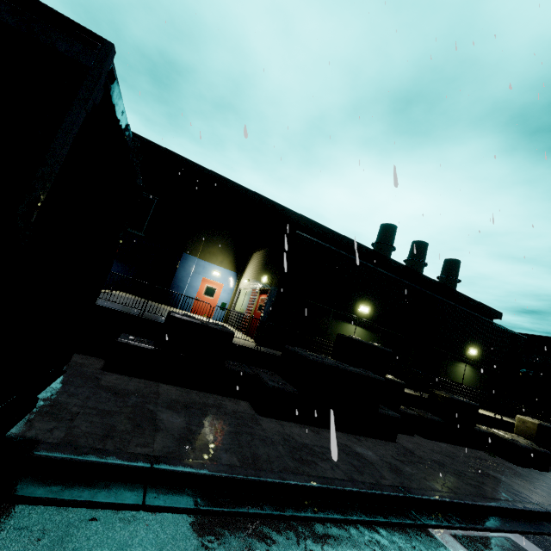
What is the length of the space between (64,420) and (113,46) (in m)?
5.06

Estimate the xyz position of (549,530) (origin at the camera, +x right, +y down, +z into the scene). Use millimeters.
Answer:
(6508, 6059, 6539)

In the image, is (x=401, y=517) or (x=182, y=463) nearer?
(x=182, y=463)

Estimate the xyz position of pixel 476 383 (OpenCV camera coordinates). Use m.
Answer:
(11.75, 6.32, 16.11)

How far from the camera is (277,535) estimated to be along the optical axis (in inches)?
148

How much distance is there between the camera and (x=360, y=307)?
13039mm

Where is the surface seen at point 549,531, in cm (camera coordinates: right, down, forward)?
(646, 603, 649)

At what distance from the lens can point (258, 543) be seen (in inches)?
138

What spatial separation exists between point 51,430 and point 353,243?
20992 millimetres

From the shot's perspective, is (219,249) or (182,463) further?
(219,249)

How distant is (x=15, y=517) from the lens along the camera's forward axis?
2842 mm

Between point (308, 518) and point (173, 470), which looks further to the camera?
point (308, 518)

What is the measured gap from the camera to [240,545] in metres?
3.40

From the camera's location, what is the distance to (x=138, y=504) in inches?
135

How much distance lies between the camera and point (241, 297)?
58.4 ft

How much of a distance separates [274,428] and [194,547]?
12.5 ft

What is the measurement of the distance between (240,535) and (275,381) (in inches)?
176

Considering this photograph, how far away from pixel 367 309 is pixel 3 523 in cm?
1258

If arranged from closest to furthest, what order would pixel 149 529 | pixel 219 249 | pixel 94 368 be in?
1. pixel 149 529
2. pixel 94 368
3. pixel 219 249

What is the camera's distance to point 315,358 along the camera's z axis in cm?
809

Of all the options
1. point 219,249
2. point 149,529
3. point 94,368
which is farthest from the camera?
point 219,249

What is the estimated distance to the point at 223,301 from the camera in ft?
61.7

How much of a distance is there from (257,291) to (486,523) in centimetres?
1125
